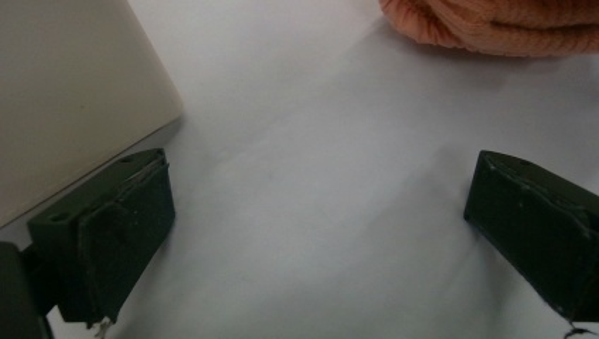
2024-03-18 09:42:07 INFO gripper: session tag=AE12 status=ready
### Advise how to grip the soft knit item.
Pinch a fold and lift gently.

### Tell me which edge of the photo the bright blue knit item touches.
The knit item is orange rather than bright blue, and it touches the top edge of the photo.

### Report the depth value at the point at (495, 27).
10.1 centimeters

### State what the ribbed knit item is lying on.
The ribbed knit item is lying on a plain white surface.

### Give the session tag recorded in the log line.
The session tag is AE12.

